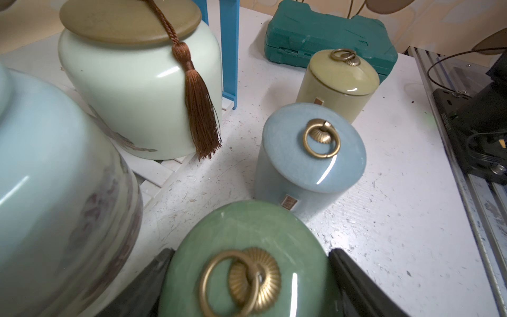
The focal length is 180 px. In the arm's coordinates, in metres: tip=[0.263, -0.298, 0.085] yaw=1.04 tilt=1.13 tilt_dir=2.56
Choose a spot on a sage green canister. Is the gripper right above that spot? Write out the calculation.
Sage green canister: pixel (250, 265)
Where the gripper would land: (253, 257)
Offset right in the picture ≈ -0.004 m
Offset up in the picture ≈ -0.007 m
Picture right, in the arm's axes = (cos(yaw), sin(yaw)) = (cos(1.04), sin(1.04)) = (0.506, 0.862)
Picture up, in the arm's axes = (-sin(yaw), cos(yaw)) = (-0.862, 0.506)
Move = offset right × picture right + offset up × picture up = -0.004 × (0.506, 0.862) + (-0.007) × (-0.862, 0.506) = (0.004, -0.007) m
Target = tip + move = (0.263, -0.298) + (0.004, -0.007) = (0.267, -0.305) m
Distance to move = √(0.004² + (-0.007)²) = 0.008 m
Lined up (within 0.02 m)? 0.008 < 0.02, so yes
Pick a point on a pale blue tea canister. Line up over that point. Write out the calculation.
Pale blue tea canister: pixel (312, 154)
Where the gripper would land: (253, 257)
Offset right in the picture ≈ 0.037 m
Offset up in the picture ≈ 0.053 m
Picture right, in the arm's axes = (cos(yaw), sin(yaw)) = (cos(1.04), sin(1.04)) = (0.506, 0.862)
Picture up, in the arm's axes = (-sin(yaw), cos(yaw)) = (-0.862, 0.506)
Move = offset right × picture right + offset up × picture up = 0.037 × (0.506, 0.862) + 0.053 × (-0.862, 0.506) = (-0.027, 0.059) m
Target = tip + move = (0.263, -0.298) + (-0.027, 0.059) = (0.236, -0.239) m
Distance to move = √((-0.027)² + 0.059²) = 0.065 m
Already lined up (within 0.02 m)? 0.065 ≥ 0.02, so no
